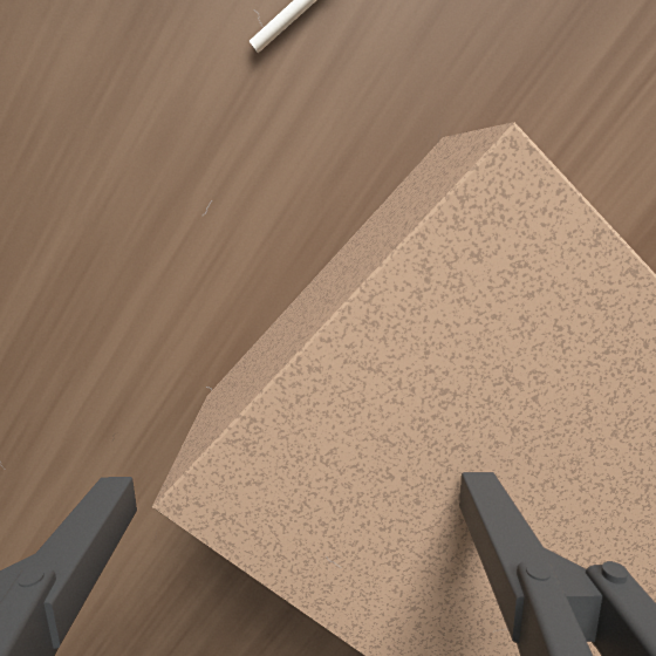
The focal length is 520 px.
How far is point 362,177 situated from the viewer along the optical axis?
7.59 inches

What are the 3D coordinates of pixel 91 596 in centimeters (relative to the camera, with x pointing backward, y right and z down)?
(-24.9, -11.2, 12.8)

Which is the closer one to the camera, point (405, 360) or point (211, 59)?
point (405, 360)

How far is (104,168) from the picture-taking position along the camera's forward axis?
0.191m

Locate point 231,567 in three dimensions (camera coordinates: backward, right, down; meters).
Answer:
(-0.245, -0.045, 0.112)

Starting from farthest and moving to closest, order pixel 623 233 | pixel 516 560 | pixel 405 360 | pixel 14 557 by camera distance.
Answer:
pixel 14 557 > pixel 623 233 > pixel 405 360 > pixel 516 560

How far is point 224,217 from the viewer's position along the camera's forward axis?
197 millimetres

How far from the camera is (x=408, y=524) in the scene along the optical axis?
0.149 metres

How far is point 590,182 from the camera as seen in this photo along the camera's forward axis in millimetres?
194

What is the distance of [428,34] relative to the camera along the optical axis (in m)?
0.179

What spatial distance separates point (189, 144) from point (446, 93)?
0.094 meters

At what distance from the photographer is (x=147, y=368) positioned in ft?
0.704

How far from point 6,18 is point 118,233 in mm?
78

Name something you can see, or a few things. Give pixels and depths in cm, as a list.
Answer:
- box [432,393]: 13.7 cm

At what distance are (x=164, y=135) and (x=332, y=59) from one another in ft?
0.213

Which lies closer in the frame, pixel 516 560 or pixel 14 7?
pixel 516 560

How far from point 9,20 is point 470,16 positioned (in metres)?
0.155

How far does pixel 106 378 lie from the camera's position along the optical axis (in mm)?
216
